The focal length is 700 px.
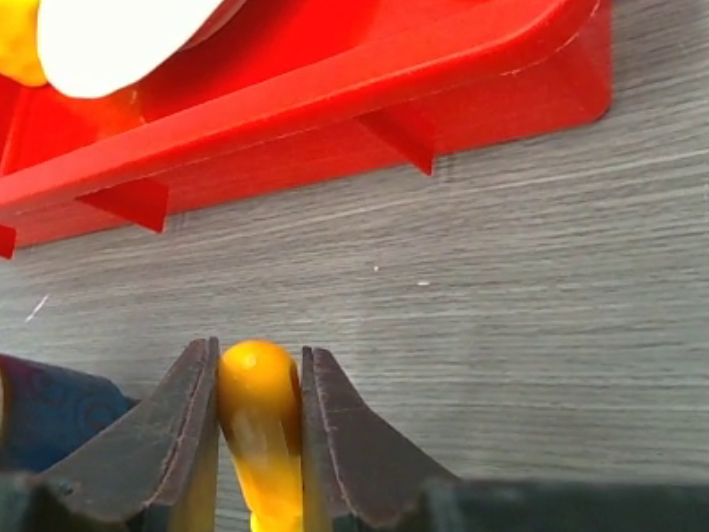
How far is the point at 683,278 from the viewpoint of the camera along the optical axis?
0.204 m

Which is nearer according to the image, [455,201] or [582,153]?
[582,153]

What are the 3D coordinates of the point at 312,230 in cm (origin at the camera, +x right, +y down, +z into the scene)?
(-1.8, -1.5, 28.8)

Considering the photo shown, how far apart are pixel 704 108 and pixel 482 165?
0.068 metres

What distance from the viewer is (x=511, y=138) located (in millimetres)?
243

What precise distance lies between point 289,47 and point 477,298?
0.162m

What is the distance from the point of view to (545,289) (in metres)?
0.225

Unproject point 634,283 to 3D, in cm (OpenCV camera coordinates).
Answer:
(8.0, 0.5, 21.0)

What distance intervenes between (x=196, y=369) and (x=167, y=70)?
0.982 feet

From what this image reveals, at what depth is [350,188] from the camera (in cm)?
28.3

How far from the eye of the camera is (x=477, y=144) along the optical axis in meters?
0.245

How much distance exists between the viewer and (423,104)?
8.34 inches

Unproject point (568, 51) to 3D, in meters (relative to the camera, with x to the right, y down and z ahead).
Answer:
(0.055, -0.056, 0.190)

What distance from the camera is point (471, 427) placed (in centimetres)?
22.5

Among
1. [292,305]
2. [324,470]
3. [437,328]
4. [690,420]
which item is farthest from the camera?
[292,305]

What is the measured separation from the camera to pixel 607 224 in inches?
8.66

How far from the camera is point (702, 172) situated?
0.209 m

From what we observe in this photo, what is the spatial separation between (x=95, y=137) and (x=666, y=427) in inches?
13.42

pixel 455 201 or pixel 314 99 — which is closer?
pixel 314 99

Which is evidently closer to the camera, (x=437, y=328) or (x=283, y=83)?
(x=283, y=83)

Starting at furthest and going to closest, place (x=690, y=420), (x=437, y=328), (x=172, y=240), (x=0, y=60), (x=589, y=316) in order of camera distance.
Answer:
(x=0, y=60)
(x=172, y=240)
(x=437, y=328)
(x=589, y=316)
(x=690, y=420)

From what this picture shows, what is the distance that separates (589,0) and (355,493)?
133 mm

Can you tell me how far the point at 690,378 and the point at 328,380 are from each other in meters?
0.121
